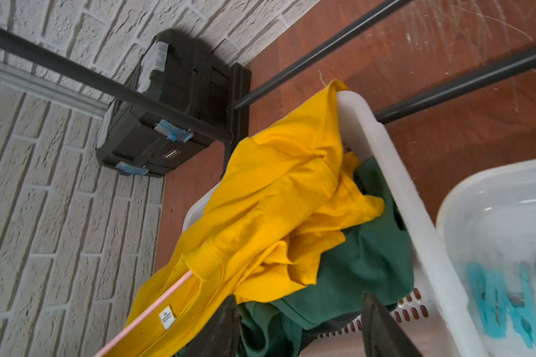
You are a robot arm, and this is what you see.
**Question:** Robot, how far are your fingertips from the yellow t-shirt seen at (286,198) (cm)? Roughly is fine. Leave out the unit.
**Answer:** 12

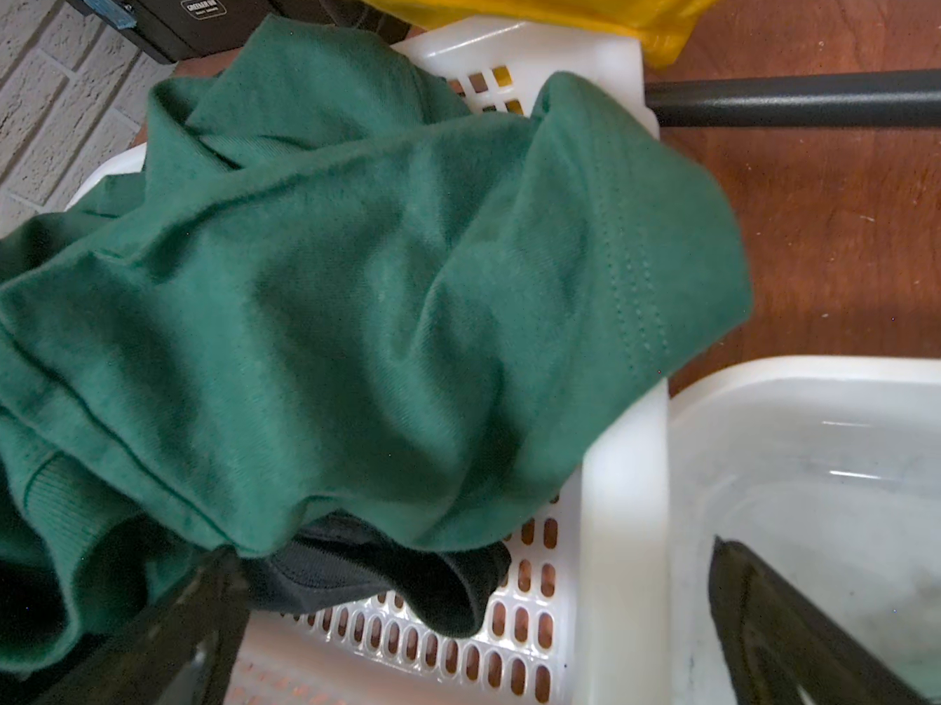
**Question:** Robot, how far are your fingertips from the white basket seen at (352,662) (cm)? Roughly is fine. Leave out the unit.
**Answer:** 15

